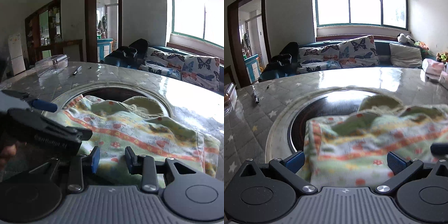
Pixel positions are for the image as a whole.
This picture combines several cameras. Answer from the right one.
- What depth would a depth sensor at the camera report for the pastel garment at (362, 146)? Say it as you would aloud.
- Seventeen centimetres.
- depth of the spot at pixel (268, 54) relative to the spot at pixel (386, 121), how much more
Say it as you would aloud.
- One hundred fifty-eight centimetres.
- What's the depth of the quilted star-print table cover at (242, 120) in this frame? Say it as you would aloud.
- Twenty-eight centimetres.
